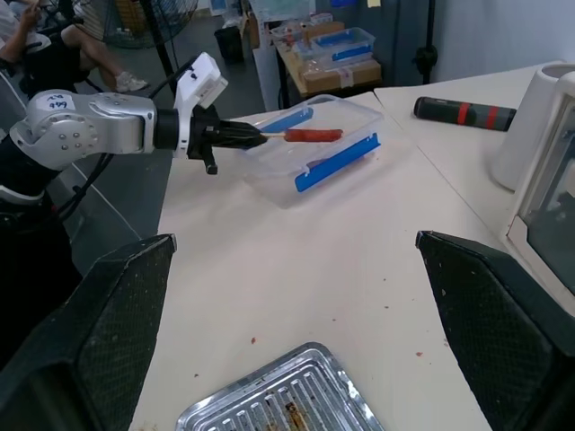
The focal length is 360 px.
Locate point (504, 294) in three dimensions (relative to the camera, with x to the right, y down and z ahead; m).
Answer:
(0.042, 0.015, 0.066)

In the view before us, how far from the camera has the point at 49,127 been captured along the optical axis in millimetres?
334

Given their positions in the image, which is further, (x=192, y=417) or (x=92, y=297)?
(x=192, y=417)

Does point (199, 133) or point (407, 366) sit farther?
point (199, 133)

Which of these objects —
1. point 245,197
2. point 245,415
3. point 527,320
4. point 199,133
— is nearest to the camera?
point 527,320

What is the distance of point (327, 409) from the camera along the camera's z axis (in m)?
0.282

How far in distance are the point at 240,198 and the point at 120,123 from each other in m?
0.197

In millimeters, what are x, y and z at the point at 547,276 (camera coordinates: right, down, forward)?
(227, 54, 302)

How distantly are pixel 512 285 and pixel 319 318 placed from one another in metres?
0.296

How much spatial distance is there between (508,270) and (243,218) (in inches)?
16.68

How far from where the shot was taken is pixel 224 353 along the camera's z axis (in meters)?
0.336

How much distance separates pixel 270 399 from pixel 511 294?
273 mm

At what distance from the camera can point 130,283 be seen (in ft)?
0.239

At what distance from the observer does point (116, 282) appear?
0.223ft

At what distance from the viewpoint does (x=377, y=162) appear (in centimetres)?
53.7

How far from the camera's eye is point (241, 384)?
30.4cm

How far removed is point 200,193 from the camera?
0.538 m

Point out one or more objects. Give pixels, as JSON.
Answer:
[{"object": "person", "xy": [67, 48]}]
